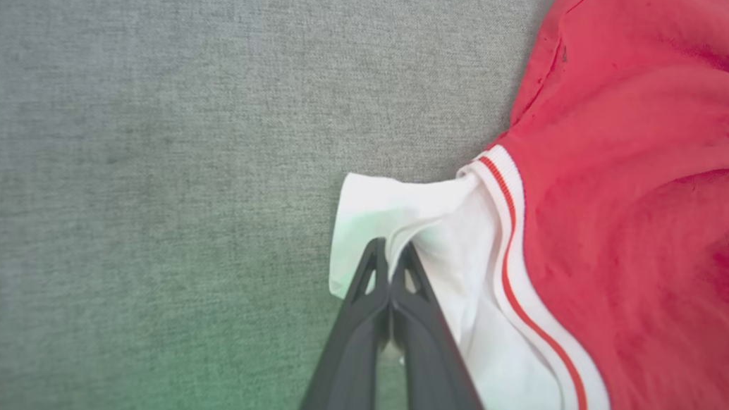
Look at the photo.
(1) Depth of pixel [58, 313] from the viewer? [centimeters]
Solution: Approximately 10.3 centimeters
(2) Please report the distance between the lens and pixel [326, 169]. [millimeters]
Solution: Approximately 124 millimeters
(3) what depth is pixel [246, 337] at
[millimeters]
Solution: Approximately 111 millimeters
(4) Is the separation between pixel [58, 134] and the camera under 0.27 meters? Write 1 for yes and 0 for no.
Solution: 1
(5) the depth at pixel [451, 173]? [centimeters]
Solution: Approximately 13.2 centimeters
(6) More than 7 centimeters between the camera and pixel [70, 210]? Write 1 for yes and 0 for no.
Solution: 1
